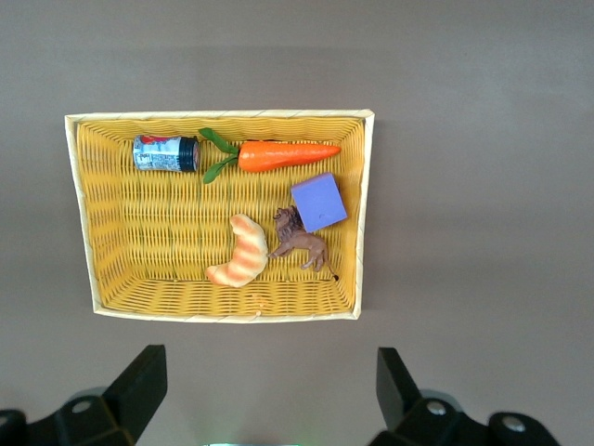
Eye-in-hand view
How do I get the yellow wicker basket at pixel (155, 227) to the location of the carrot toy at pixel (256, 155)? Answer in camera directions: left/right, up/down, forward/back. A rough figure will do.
Right by 16 cm, then up by 10 cm, then back by 6 cm

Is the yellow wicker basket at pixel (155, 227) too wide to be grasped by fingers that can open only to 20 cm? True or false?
True

